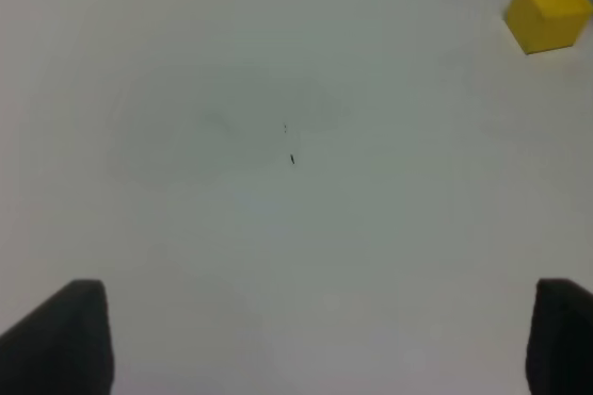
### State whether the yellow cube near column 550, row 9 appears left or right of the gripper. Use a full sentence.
With respect to the fingers, the yellow cube near column 550, row 9 is located on the right.

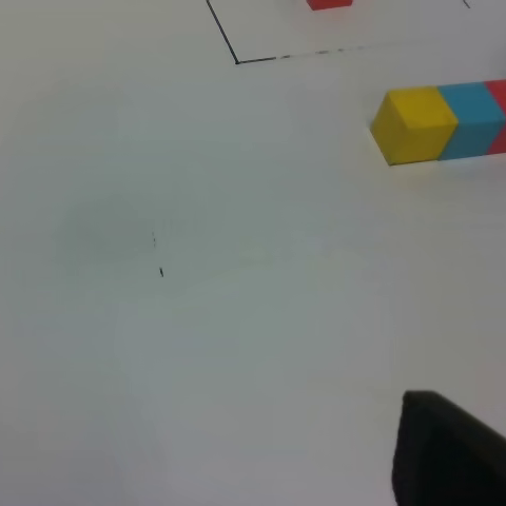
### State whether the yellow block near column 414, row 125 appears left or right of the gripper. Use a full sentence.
With respect to the fingers, the yellow block near column 414, row 125 is located on the right.

